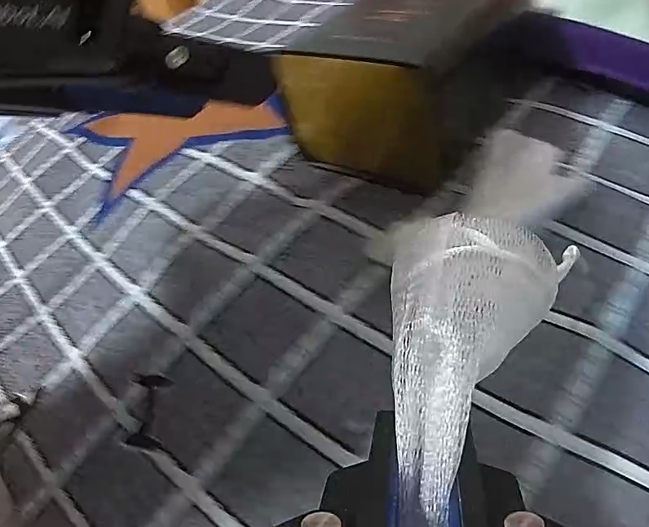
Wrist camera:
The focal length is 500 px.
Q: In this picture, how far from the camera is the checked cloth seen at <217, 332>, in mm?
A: ~185 millimeters
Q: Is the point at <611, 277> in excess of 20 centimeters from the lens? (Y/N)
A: N
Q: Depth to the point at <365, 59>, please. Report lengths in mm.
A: ~176 millimeters
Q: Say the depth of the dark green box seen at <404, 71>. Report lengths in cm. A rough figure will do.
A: ~17 centimeters
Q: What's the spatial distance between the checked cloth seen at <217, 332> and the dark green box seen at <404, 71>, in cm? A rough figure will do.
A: ~12 centimeters
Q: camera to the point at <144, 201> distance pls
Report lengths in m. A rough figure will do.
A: ~0.25 meters
